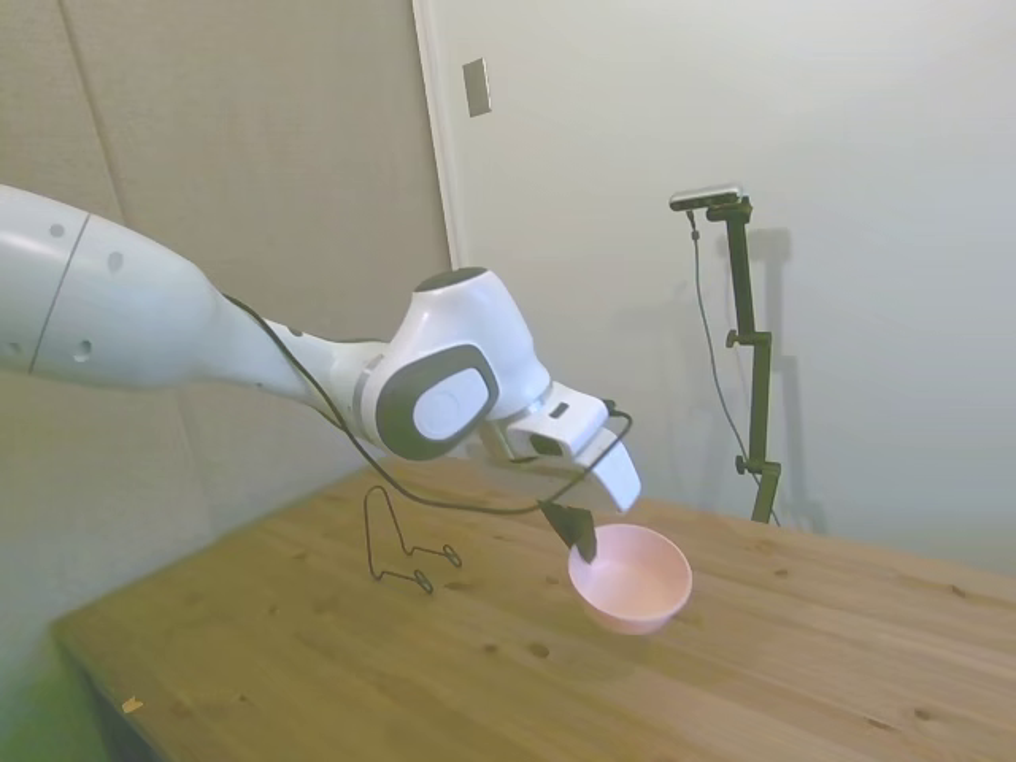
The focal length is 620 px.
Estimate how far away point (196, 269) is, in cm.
42.5
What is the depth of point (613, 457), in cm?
55.3
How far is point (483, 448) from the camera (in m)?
0.653
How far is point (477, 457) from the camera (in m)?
0.674
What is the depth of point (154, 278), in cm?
38.7
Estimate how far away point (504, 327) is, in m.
0.536
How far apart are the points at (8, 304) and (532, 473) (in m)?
0.431
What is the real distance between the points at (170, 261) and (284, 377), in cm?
16.6
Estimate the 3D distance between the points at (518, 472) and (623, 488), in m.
0.123
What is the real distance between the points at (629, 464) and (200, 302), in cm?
37.1
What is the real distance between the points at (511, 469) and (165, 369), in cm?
34.1
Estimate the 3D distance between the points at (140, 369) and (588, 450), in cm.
34.7
